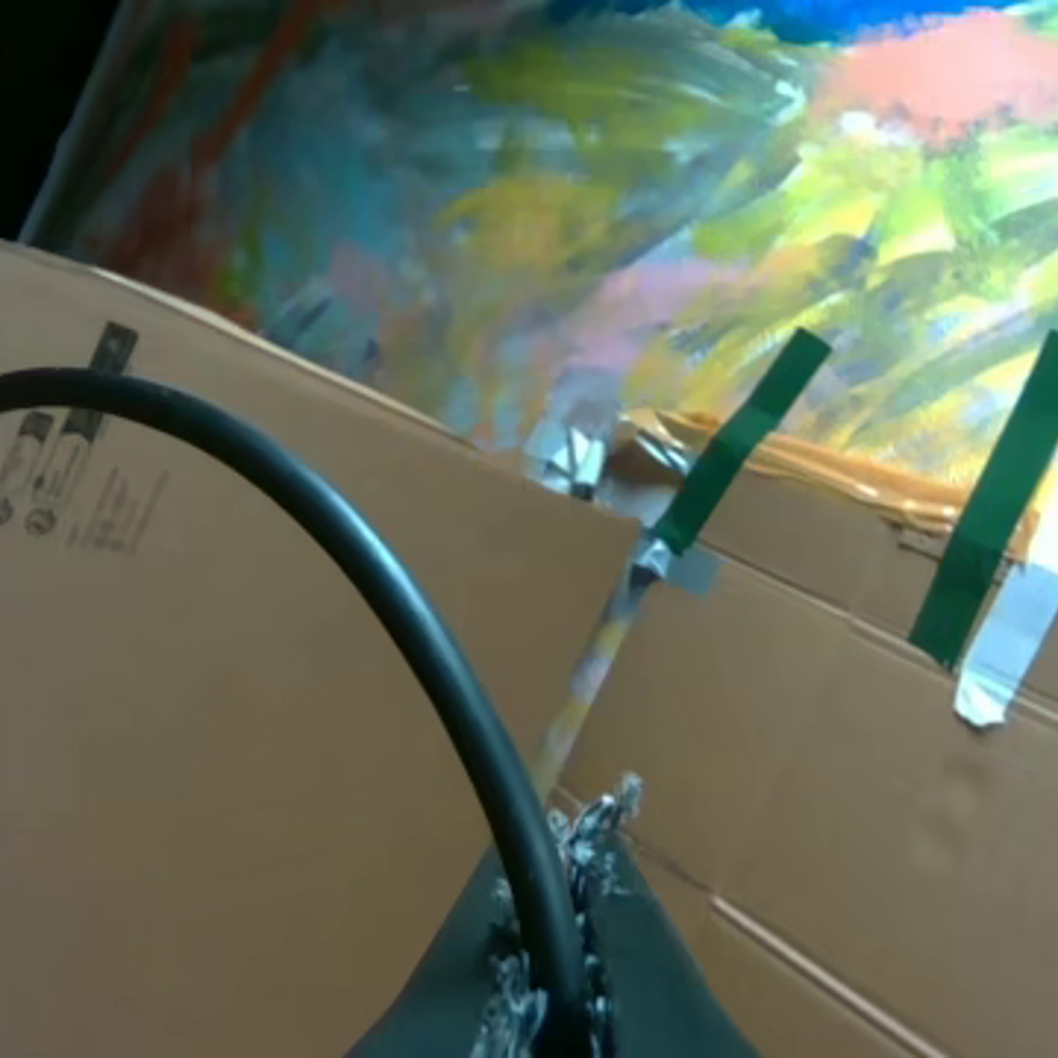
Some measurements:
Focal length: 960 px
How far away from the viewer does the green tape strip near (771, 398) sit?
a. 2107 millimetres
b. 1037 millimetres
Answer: b.
